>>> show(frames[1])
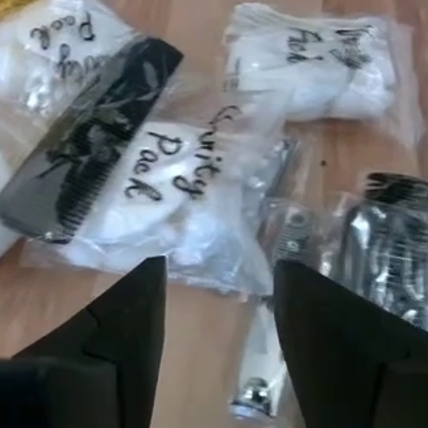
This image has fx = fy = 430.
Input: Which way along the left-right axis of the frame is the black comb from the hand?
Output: left
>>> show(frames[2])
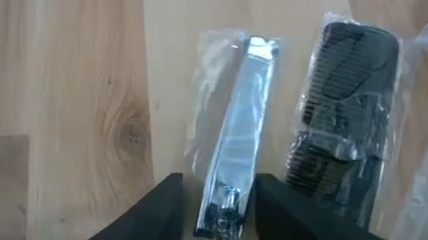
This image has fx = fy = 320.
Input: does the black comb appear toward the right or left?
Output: right
